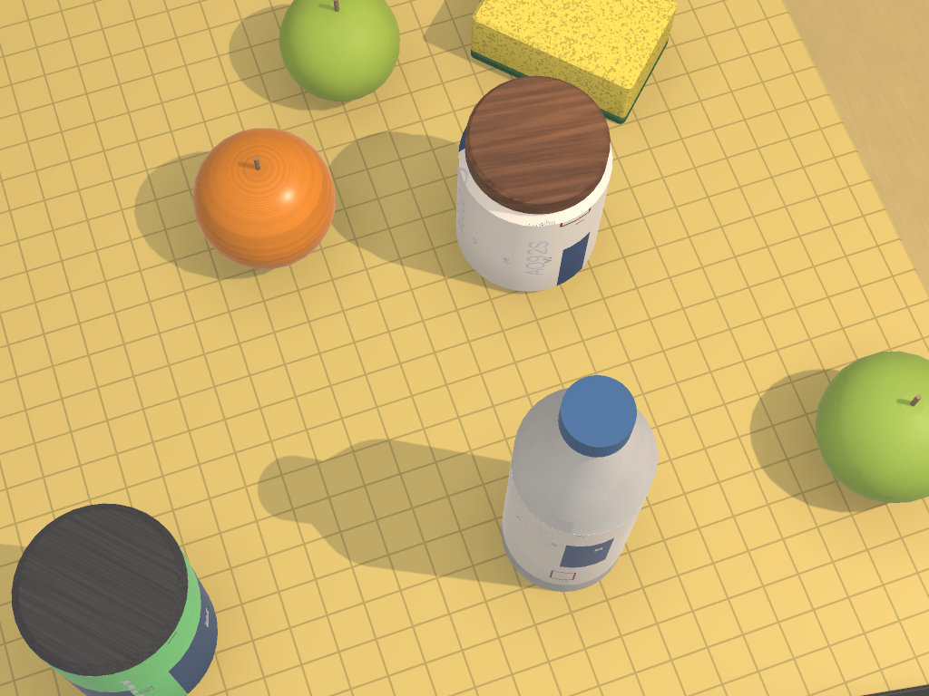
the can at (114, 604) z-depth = 0.666 meters.
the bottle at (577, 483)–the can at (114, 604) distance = 0.200 meters.
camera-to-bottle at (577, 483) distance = 0.650 meters.
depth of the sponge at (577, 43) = 0.852 meters.
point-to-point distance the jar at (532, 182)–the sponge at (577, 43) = 0.136 meters.
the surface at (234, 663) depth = 0.768 meters.
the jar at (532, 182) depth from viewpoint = 0.749 meters.
